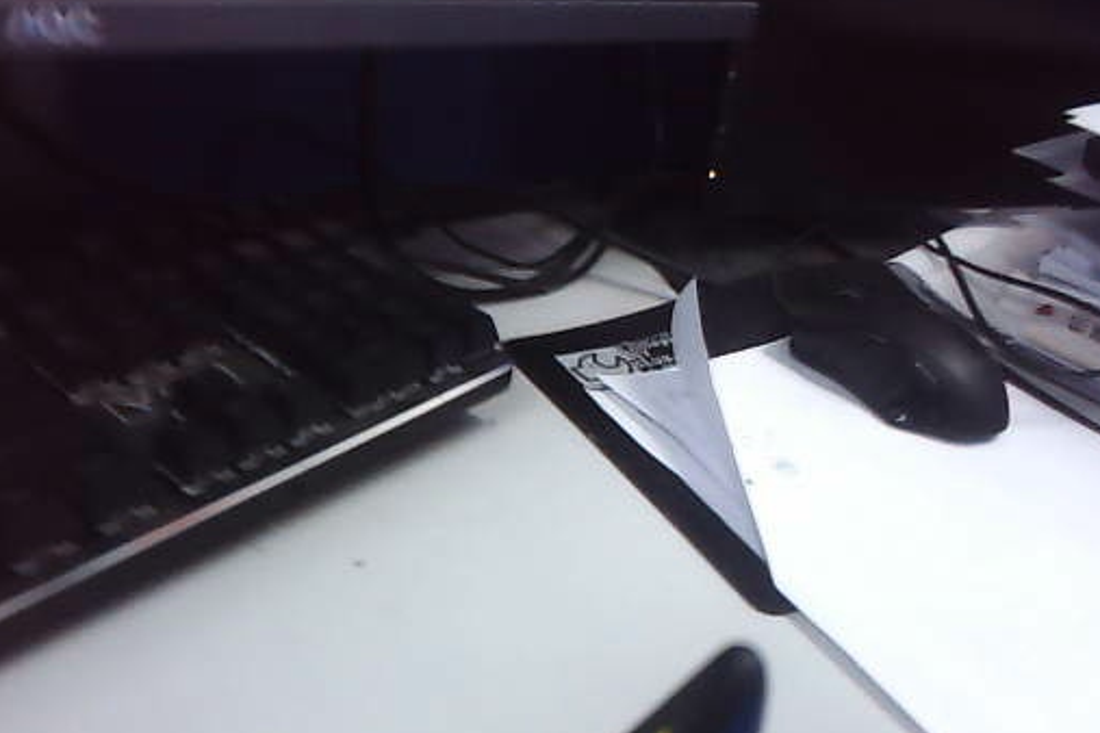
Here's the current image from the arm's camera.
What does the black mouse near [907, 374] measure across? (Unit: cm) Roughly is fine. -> Just about 6 cm.
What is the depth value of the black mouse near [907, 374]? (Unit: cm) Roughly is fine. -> 44 cm or so.
